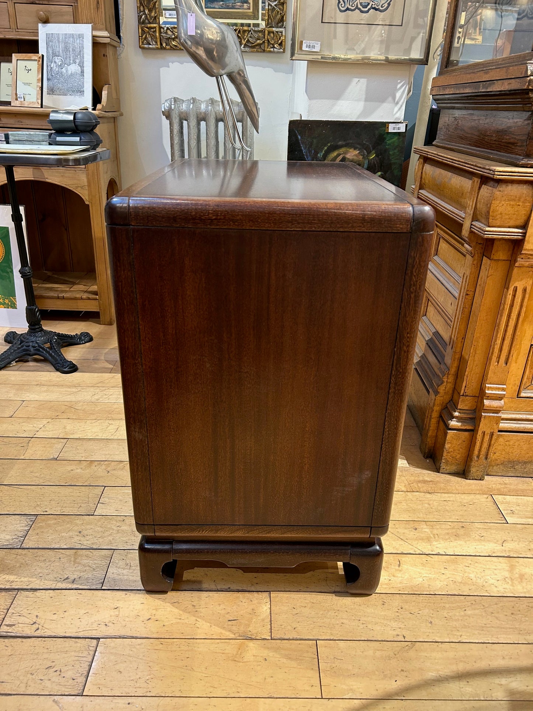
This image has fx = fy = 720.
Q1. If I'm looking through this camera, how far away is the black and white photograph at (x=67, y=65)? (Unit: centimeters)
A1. approximately 280.8 cm

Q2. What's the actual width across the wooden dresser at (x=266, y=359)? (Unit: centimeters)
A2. approximately 54.8 cm

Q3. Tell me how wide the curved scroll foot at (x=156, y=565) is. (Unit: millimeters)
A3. approximately 81 mm

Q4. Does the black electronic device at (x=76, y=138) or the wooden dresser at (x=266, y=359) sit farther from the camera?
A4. the black electronic device

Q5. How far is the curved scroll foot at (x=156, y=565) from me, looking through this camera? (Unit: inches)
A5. approximately 60.7 in

